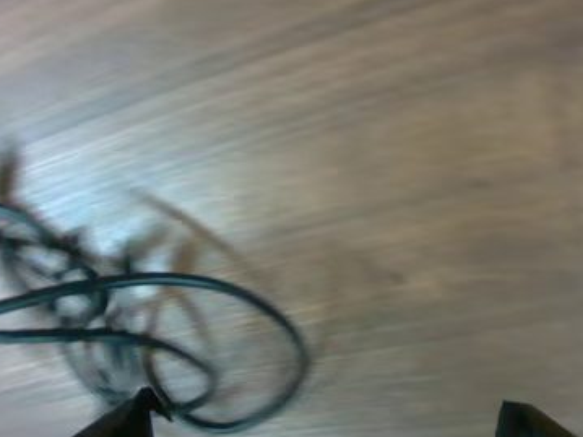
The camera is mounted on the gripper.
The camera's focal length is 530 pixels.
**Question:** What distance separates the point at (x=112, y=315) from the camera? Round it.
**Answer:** Approximately 0.34 meters.

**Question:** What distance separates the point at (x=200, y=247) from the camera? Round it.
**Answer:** Approximately 0.32 meters.

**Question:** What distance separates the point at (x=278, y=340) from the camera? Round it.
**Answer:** Approximately 0.30 meters.

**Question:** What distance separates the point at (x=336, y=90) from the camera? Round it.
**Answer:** Approximately 0.29 meters.

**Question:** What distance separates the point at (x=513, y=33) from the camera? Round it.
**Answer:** Approximately 0.26 meters.

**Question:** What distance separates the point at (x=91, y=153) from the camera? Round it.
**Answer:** Approximately 0.35 meters.

